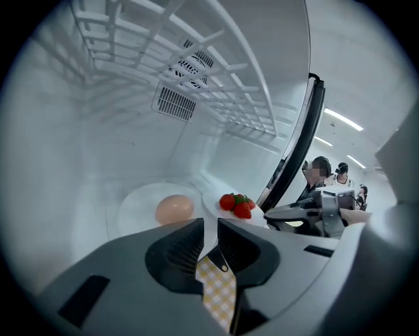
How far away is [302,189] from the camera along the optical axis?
0.23 meters

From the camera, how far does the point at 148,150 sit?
0.20 metres

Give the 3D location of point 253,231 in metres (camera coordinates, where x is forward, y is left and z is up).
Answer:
(0.071, -0.036, -0.053)

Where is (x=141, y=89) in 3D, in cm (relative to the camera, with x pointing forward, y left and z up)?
(12.8, 12.5, 14.4)

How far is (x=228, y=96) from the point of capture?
0.13m

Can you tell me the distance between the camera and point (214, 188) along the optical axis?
0.29 m

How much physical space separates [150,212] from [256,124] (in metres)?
0.28

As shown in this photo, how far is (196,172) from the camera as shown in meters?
0.34

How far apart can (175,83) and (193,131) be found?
0.13 m

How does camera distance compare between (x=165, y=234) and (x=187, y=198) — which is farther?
(x=187, y=198)

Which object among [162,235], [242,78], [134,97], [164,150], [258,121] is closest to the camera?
[162,235]

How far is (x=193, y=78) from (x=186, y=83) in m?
0.03

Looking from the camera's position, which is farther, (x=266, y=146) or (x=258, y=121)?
(x=266, y=146)

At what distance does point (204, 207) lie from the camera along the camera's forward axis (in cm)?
18.6

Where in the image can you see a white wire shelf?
(215,85)

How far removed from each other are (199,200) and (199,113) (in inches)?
8.62

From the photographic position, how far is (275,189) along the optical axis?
251 mm

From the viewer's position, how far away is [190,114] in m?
0.23
